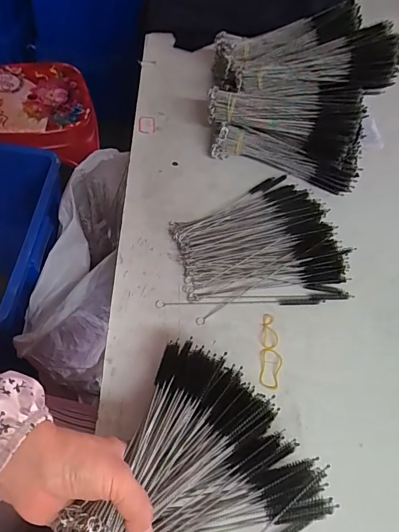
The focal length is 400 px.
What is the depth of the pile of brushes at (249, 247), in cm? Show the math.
Opposite edges: (182, 275), (351, 248)
Real size ≈ 21.5 cm
Apparent size = sqrt((351 - 182)^2 + (275 - 248)^2) = 171 px
Depth = focal length * real size / apparent size = 400 * 21.5 / 171 = 50.3 cm
